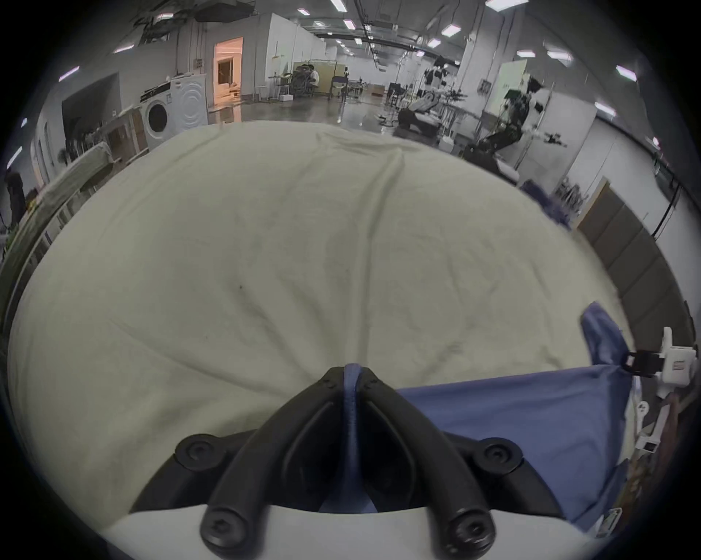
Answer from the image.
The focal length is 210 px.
Q: Give me the range from the camera to the point at (332,201). (Unit: inches) Answer in JSON.
A: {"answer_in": 9.7}
Q: Give me the range from the camera to the point at (361,224). (Unit: inches) Answer in JSON.
A: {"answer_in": 8.9}
Q: Give me the range from the camera to the point at (250,290). (Unit: inches) Answer in JSON.
A: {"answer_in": 6.1}
Q: Give me the range from the camera to the point at (414,107). (Unit: inches) Answer in JSON.
A: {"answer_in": 103.1}
Q: Give me the range from the camera to the point at (354,140). (Unit: inches) Answer in JSON.
A: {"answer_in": 17.8}
